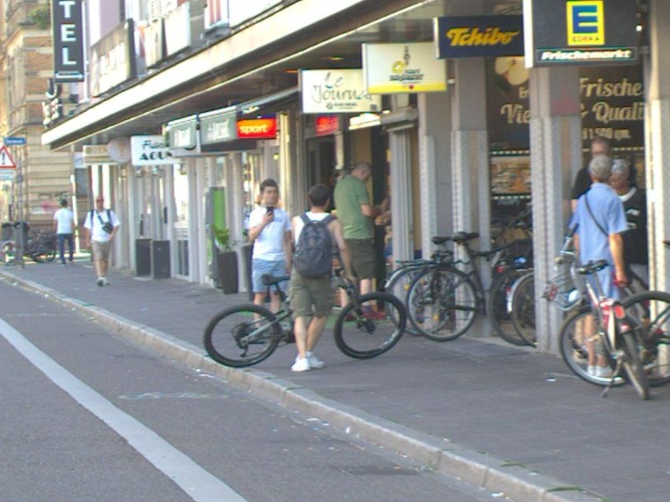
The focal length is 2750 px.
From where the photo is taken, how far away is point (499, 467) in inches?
592

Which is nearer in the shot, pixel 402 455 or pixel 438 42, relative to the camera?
pixel 402 455

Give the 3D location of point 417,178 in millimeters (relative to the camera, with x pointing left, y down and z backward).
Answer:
(-914, -792, -30116)

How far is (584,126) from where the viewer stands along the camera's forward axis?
23.2m

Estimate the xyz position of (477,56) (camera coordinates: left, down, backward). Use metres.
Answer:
(-1.21, -1.64, -23.28)

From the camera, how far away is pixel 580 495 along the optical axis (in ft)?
44.0

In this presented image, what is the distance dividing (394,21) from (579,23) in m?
6.26

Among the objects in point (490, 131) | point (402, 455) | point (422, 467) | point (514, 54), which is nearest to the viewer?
point (422, 467)

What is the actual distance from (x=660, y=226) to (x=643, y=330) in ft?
14.4

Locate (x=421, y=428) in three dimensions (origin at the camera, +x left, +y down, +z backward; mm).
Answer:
(-571, 1166, -18155)

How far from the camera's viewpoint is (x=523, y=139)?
28.5 metres

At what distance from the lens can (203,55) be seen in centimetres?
4186

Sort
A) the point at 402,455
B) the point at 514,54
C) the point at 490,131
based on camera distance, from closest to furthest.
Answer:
the point at 402,455
the point at 514,54
the point at 490,131

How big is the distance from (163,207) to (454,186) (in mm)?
31842

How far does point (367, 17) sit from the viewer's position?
27.1m

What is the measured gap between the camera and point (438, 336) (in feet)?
90.8

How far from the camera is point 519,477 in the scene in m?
14.5

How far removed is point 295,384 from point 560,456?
24.5 ft

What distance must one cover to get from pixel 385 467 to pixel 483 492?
1446 mm

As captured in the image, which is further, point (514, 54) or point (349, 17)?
point (349, 17)

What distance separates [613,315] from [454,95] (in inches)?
311

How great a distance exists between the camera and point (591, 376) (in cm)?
1913
